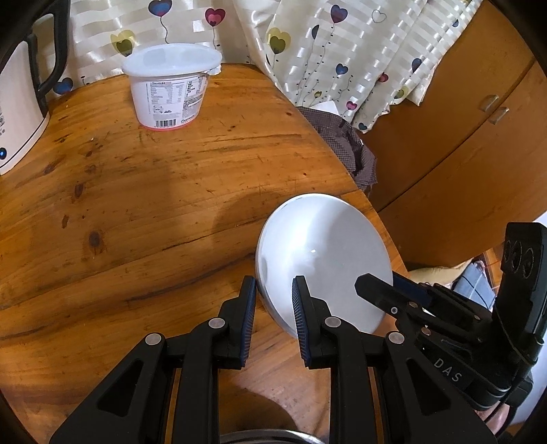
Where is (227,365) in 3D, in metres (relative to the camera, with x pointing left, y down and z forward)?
(0.017, 0.052, 0.067)

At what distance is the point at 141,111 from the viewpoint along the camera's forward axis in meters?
0.182

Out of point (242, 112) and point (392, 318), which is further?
point (242, 112)

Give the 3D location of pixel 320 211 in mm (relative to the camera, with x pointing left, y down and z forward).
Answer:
(-40, -15, 167)

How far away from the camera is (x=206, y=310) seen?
0.495 feet

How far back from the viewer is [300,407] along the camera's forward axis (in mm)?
134

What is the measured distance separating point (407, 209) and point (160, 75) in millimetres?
948

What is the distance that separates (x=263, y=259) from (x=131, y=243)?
0.378 feet

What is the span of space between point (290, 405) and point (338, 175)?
0.916 ft

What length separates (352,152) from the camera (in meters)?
0.586

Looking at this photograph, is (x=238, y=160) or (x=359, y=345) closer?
(x=359, y=345)

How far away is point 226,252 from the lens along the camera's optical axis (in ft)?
0.583

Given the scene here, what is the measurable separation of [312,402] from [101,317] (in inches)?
7.66

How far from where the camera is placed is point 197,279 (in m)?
0.159

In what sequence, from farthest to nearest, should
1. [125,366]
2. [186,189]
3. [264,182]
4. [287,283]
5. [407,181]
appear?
[407,181] > [264,182] > [186,189] > [287,283] > [125,366]

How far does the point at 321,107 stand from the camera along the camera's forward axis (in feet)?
2.243

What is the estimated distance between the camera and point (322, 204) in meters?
0.164

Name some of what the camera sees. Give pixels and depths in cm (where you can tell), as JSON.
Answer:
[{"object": "white bowl", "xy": [325, 246], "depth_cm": 17.8}, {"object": "electric kettle", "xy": [17, 113]}, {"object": "round wooden table", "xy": [137, 205], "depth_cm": 16.5}, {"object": "white lidded plastic tub", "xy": [169, 92], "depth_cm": 16.3}]
